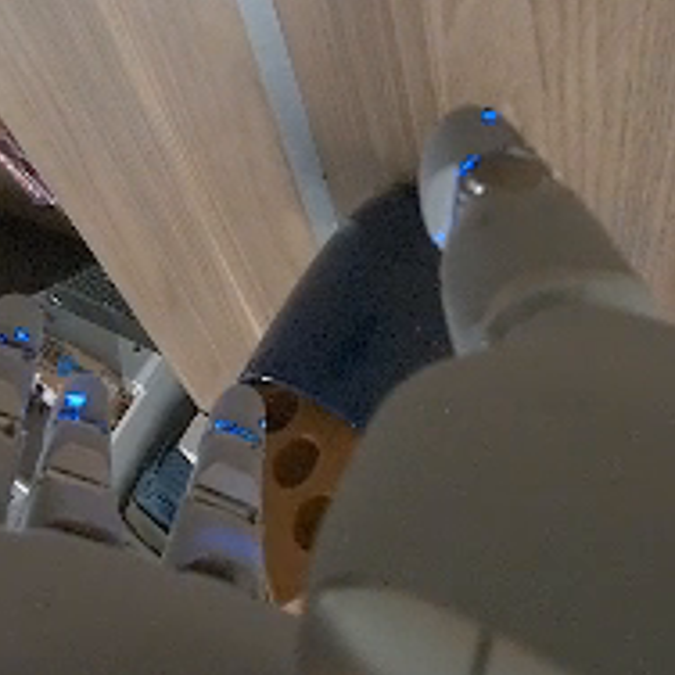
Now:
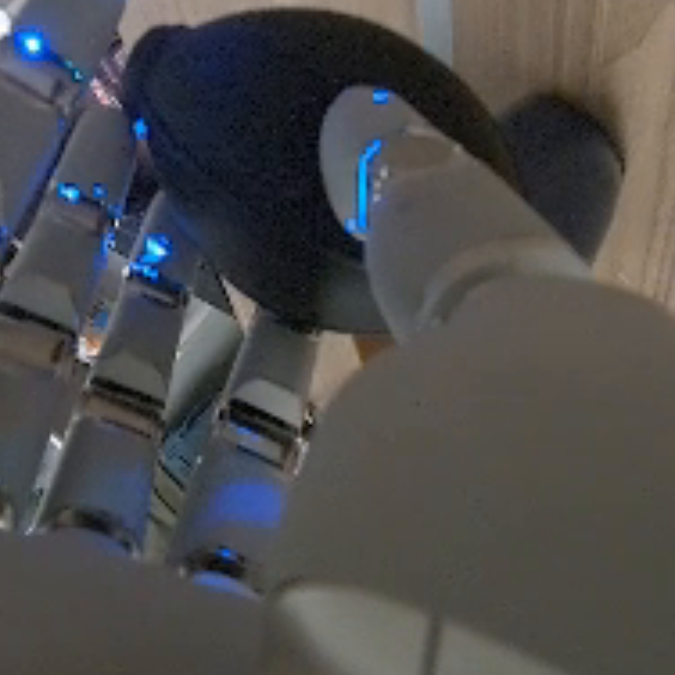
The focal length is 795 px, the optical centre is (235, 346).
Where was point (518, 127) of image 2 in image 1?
[389, 217]
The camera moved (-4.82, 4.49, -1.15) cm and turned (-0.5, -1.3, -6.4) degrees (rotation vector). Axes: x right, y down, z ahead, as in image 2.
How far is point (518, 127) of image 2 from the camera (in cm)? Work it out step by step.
Same point in image 1: (389, 217)
Lens distortion: small, but non-square pixels can throw off triangulation
Depth by eye ≈ 35.6 cm
